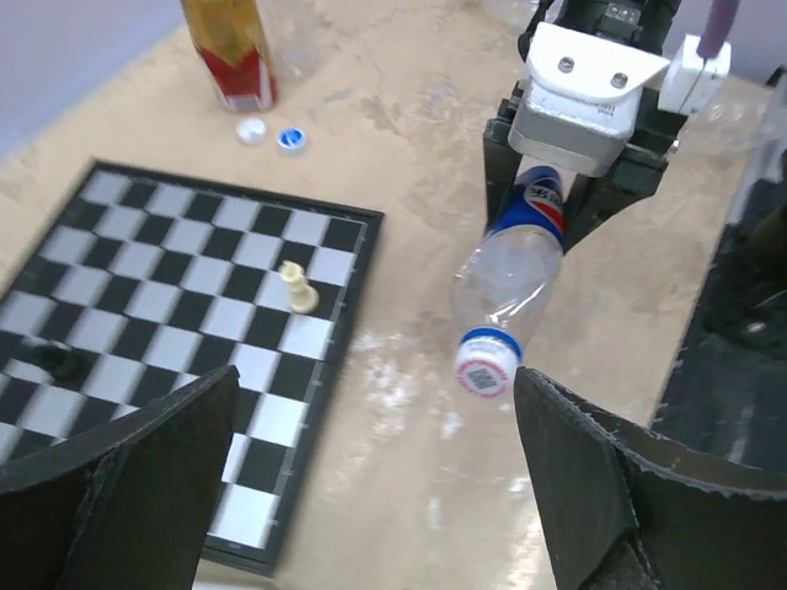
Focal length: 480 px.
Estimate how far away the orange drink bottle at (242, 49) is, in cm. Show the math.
Physical size ≈ 7.1 cm
Opposite edges: (203, 61), (268, 42)
Size in pixels = sqrt((268 - 203)^2 + (61 - 42)^2) = 68 px
Depth = focal length * physical size / size in pixels = 480 * 7.1 / 68 = 50.1 cm
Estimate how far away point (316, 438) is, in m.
0.369
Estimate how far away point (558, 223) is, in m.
0.284
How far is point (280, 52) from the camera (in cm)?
60.4
